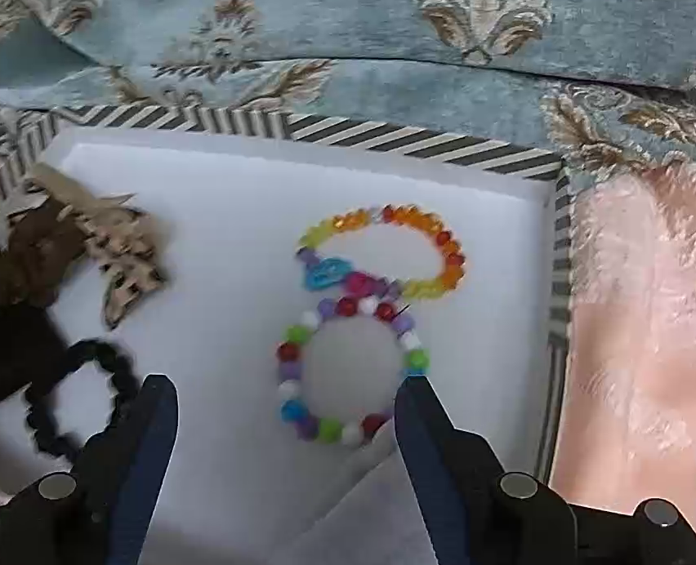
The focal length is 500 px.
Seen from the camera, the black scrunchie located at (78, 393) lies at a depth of 0.22 m.
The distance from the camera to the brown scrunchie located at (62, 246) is 0.24 m.
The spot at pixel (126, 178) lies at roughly 0.29 m from the camera.
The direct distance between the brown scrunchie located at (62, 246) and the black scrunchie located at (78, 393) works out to 0.08 m.
